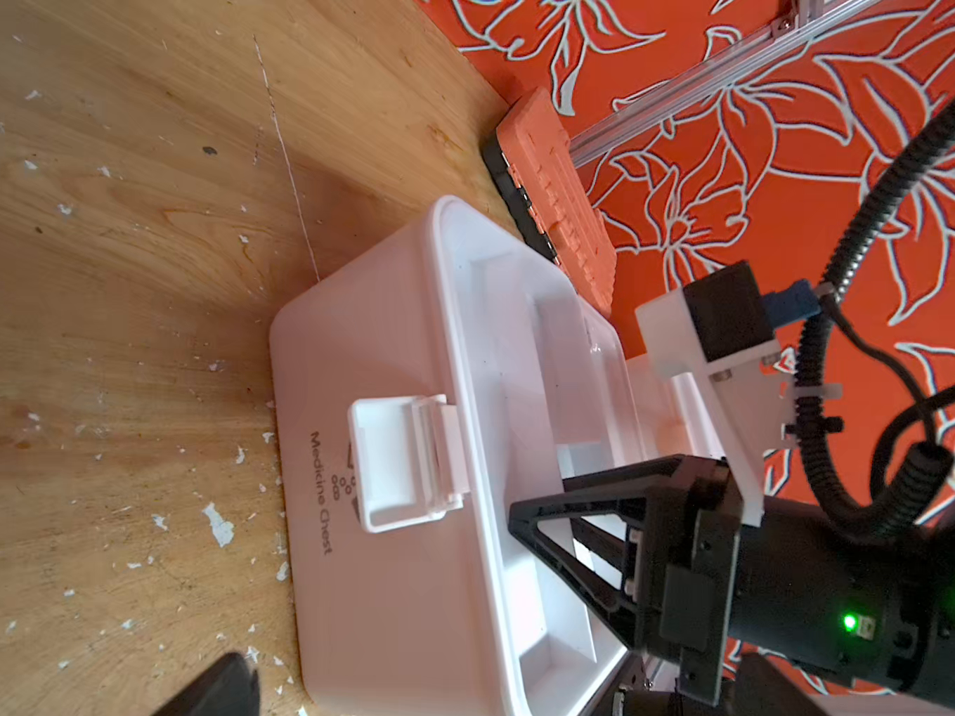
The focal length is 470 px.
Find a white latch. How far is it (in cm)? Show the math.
Pixel: (406, 431)
Opposite edges: (355, 467), (465, 455)
Apparent size = sqrt((465 - 355)**2 + (467 - 455)**2) = 111 px
Real size ~ 4.0 cm
Depth = focal length * real size / apparent size = 470 * 4.0 / 111 = 16.9 cm
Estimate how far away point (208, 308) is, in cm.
24.1
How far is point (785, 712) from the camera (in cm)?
7.7
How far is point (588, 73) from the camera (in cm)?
70.3
